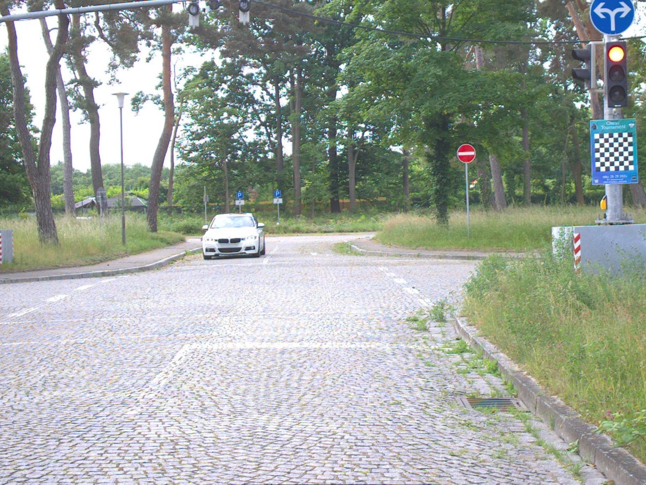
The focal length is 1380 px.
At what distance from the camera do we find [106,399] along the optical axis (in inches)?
432

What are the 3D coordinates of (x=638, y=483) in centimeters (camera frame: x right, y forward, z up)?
(175, 769, -133)

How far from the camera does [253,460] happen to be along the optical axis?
27.2 feet

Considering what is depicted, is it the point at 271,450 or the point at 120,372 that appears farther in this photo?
the point at 120,372

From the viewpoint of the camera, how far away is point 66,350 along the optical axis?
15.3 metres

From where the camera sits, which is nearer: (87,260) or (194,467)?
(194,467)

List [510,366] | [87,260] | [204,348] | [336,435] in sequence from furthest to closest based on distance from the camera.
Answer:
[87,260] > [204,348] > [510,366] > [336,435]

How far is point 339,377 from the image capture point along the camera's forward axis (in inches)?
483

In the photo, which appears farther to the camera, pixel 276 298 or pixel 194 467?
pixel 276 298

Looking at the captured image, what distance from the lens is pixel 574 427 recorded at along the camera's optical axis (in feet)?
31.1

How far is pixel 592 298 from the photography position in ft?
46.6

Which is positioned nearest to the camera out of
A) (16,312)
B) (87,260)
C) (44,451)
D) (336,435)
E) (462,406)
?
(44,451)

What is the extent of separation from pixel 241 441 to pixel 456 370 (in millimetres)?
4547

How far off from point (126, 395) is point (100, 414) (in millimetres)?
858

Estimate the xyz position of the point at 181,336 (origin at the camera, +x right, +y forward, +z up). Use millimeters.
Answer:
(-1669, 16316, -1100)

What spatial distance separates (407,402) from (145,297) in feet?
43.9

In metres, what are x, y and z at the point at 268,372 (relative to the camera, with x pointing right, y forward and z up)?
(-0.50, 12.62, -1.18)

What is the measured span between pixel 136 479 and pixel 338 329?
364 inches

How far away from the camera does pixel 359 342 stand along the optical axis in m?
15.3

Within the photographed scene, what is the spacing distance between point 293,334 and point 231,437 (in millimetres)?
7231

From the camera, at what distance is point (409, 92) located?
50319mm

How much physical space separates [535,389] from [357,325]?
626 centimetres

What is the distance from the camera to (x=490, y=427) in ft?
32.6
